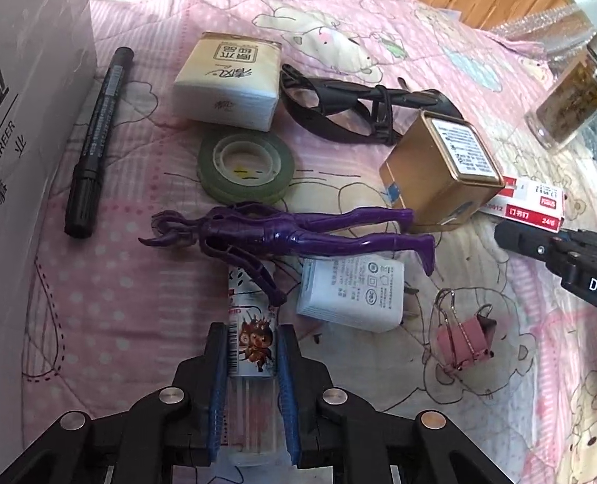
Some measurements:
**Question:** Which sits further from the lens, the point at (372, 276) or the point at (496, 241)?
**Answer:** Ranking the point at (496, 241) and the point at (372, 276) by depth, the farther comes out as the point at (496, 241).

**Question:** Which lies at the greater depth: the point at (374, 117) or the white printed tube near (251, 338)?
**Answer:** In terms of distance to the camera, between the point at (374, 117) and the white printed tube near (251, 338) the larger belongs to the point at (374, 117).

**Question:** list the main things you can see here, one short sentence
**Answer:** There's a purple figure, a black marker, a roll of green tape, some small boxes, a pink binder clip, a black strappy item and a printed tube on a patterned cloth.

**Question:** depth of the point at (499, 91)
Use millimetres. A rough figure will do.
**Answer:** The z-distance from the camera to the point at (499, 91) is 339 mm.

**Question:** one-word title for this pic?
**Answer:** Clutter

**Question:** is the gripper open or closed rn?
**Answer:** partly open, jaws around a tube

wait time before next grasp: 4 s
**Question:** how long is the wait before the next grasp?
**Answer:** 4 seconds

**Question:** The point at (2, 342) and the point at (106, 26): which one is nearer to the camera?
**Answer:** Between the point at (2, 342) and the point at (106, 26), the lens is nearest to the point at (2, 342).

